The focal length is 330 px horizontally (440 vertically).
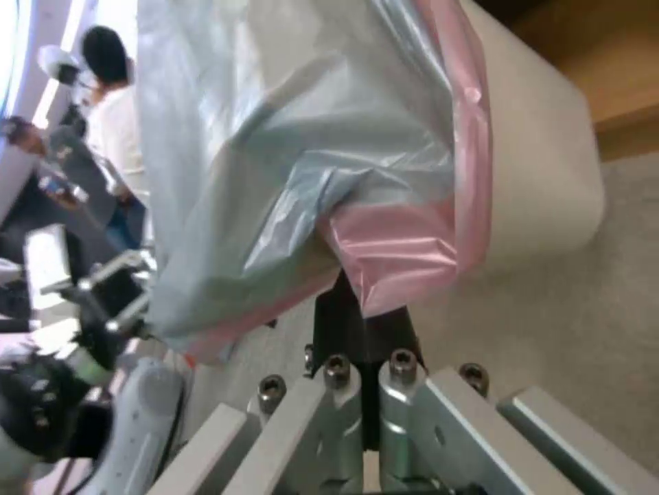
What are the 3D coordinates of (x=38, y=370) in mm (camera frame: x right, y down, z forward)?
(-230, 71, 264)

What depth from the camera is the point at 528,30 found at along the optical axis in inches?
18.96

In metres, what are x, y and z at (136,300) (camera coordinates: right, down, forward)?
(-0.166, 0.032, 0.289)

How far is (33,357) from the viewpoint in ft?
0.843

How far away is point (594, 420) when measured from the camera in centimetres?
31.9

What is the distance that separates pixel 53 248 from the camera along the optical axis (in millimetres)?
274

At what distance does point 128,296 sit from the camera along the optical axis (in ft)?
0.937

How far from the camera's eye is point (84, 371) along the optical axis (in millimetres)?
274

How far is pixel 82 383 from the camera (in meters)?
0.274

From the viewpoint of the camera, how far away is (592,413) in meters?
0.322

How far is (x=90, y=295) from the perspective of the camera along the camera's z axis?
0.904ft
